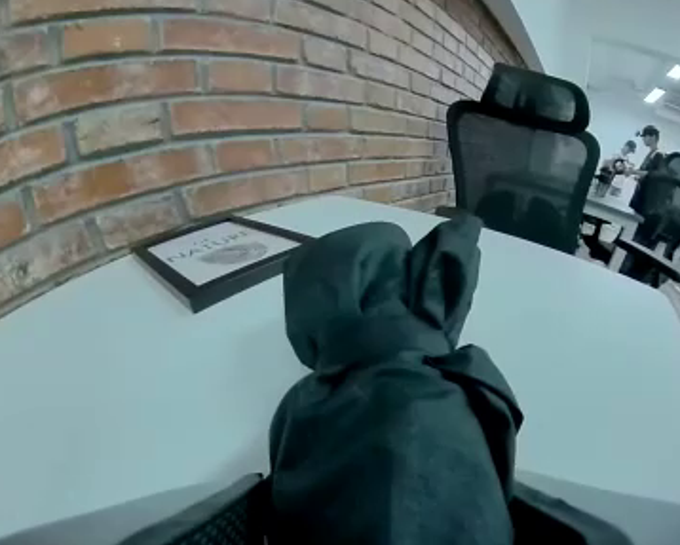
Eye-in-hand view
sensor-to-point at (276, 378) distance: 14.9cm
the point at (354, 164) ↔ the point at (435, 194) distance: 45.4cm
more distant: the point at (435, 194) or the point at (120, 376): the point at (435, 194)
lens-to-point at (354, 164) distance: 63.4cm
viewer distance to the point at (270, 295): 23.0cm
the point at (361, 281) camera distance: 13.2cm
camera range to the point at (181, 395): 14.0cm
